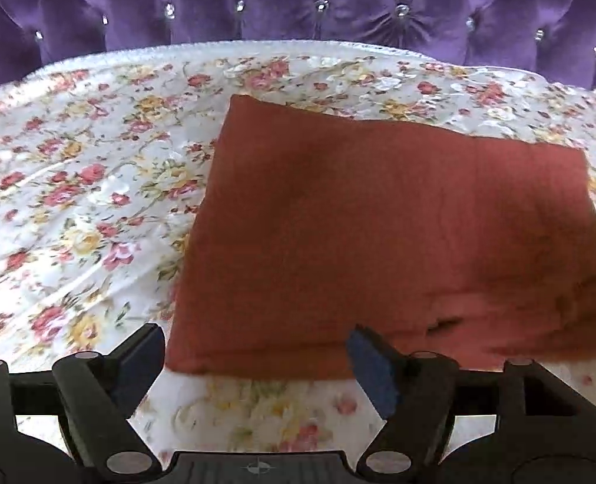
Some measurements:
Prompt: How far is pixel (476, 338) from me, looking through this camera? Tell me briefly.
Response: The distance from the camera to pixel (476, 338) is 22.7 cm.

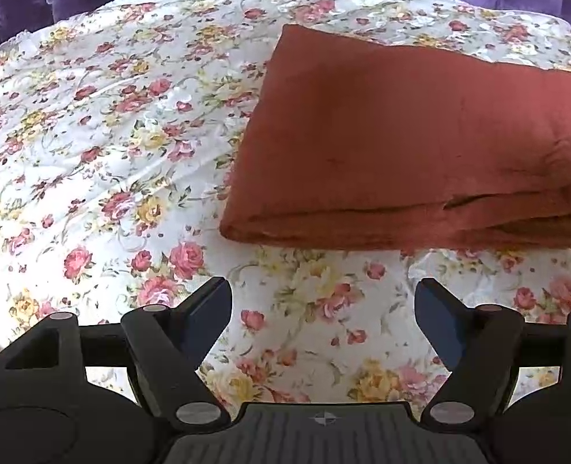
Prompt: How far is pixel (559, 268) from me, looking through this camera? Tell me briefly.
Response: The distance from the camera to pixel (559, 268) is 25.0 cm.

